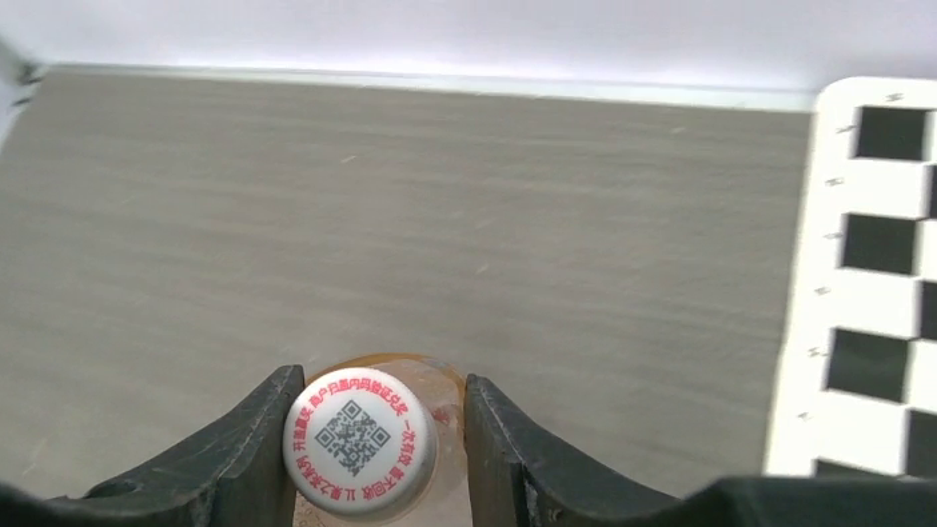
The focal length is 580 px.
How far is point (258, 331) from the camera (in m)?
0.441
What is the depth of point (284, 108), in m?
0.513
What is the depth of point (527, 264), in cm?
39.2
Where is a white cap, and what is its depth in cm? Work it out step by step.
Location: (358, 430)
Edges: (360, 368), (360, 518)
Apparent span = 518 - 368 = 150 px
Actual span ~ 3.0 cm
Distance = focal length * actual span / apparent span = 580 * 3.0 / 150 = 11.6 cm
